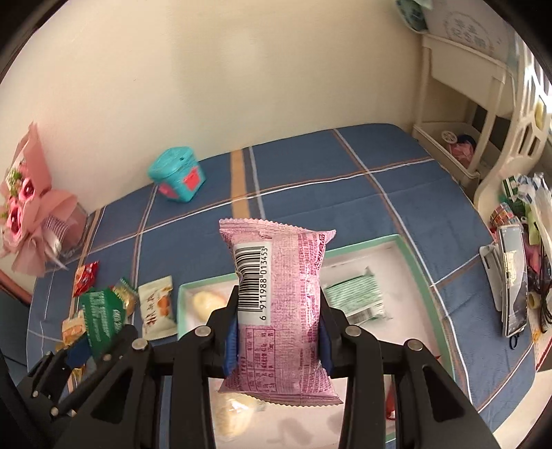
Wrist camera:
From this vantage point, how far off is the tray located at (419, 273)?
About 0.21 m.
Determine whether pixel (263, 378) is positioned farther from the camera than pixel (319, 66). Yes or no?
No.
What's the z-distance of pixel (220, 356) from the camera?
About 0.07 m.
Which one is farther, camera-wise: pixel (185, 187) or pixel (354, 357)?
Pixel (185, 187).
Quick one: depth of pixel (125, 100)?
About 0.29 m.
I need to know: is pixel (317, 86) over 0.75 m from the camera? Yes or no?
No.
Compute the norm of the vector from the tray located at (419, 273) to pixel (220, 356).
About 0.24 m.
